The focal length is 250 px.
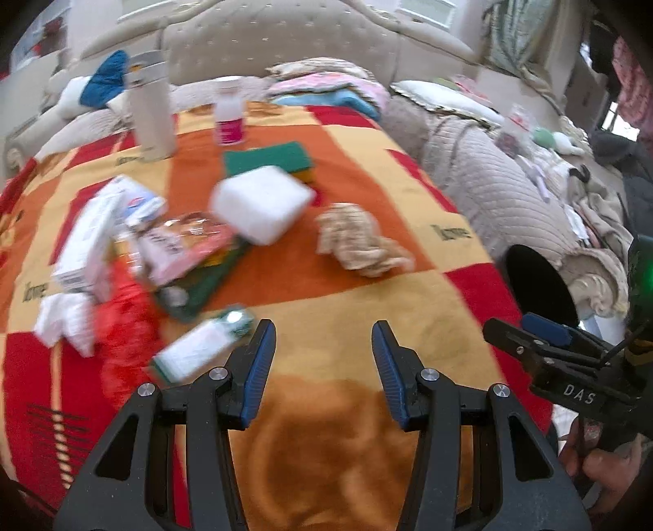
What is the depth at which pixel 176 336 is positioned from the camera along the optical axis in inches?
6.31

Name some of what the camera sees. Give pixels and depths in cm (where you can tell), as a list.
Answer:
- white carton (98, 237)
- bin (539, 282): 33.7 cm
- chequered blanket (339, 311): 19.3 cm
- white foam block (261, 204): 17.7 cm
- pink-labelled bottle (229, 110): 29.1 cm
- crumpled beige tissue (361, 241): 20.0 cm

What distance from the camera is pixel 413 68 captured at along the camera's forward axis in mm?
1238

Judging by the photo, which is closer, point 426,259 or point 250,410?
point 250,410

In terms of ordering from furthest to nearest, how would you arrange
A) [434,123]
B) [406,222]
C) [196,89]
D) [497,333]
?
[434,123]
[196,89]
[406,222]
[497,333]

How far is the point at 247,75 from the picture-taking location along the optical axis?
1098 millimetres

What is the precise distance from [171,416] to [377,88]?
46.26 inches

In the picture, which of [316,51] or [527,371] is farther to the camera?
[316,51]

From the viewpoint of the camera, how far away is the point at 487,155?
80.7cm

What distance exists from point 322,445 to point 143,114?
41.7cm

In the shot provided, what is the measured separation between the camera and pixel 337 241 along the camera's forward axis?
203mm

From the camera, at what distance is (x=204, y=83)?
36.97 inches

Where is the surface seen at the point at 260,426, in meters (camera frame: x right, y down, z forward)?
(-0.039, 0.101, 0.133)

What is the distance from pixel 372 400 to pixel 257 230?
146 mm

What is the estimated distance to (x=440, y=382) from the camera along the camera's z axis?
7.2 cm

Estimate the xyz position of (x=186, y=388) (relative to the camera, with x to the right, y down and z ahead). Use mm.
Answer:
(-49, 44, 73)

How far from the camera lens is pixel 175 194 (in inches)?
9.91

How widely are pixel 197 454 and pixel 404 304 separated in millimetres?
185
